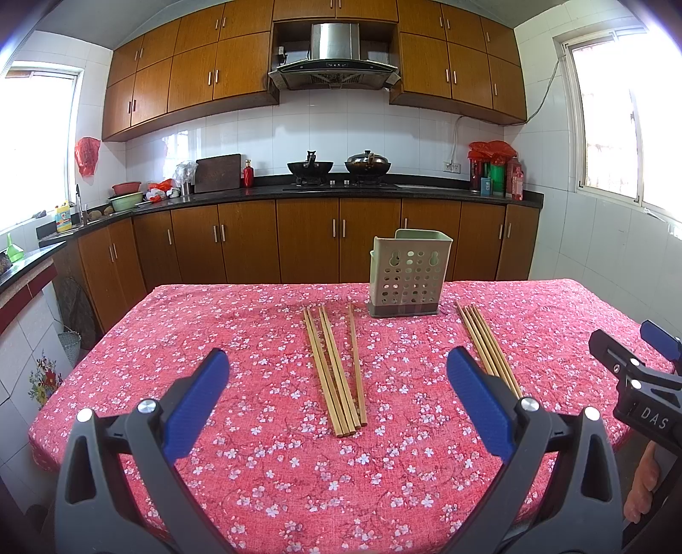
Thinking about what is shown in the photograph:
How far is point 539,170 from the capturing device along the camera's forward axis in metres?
1.50

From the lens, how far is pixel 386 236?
5.350 ft

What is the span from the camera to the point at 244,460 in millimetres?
200

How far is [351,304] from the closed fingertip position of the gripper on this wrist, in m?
0.37

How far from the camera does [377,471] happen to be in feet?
0.65

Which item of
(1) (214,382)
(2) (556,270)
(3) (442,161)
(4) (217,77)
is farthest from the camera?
(3) (442,161)

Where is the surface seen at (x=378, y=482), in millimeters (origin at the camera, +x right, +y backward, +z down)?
(35, -185, 187)

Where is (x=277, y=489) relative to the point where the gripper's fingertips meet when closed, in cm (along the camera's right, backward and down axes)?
(-5.6, -4.4, 15.6)

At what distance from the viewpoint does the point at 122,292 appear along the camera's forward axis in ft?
4.52

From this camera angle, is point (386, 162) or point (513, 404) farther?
point (386, 162)

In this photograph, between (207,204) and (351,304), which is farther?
(207,204)

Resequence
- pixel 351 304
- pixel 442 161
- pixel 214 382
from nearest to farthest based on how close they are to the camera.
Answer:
pixel 214 382 → pixel 351 304 → pixel 442 161

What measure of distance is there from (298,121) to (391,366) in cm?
207.6

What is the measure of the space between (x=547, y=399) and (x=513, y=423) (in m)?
0.32

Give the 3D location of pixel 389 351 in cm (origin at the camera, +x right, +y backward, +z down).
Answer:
(7.3, -36.9, 10.8)

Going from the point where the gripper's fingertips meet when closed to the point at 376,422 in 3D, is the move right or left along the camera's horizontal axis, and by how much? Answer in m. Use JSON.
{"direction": "right", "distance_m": 0.040}

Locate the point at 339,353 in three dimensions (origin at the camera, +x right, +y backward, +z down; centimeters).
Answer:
(0.0, -36.9, 10.9)

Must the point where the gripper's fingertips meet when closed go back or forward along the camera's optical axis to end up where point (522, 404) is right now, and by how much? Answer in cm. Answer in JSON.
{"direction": "back", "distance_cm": 6.7}

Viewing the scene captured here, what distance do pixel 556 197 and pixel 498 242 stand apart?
2.044 feet

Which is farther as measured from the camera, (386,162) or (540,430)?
(386,162)

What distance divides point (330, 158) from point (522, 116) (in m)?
1.71

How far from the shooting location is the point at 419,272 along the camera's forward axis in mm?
435

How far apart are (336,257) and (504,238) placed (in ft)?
4.09

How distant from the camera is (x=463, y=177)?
6.681 feet

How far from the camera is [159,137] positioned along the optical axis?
1.77 m

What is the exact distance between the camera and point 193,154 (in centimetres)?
187.4

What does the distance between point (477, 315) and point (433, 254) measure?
0.523 feet
